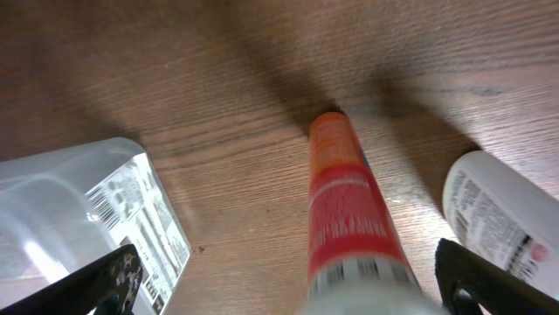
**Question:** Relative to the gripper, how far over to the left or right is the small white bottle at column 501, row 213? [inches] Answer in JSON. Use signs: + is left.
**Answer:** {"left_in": -4.1}

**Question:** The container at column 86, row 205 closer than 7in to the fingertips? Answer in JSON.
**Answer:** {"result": true}

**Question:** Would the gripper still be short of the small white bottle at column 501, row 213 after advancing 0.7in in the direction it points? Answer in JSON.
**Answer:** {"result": true}

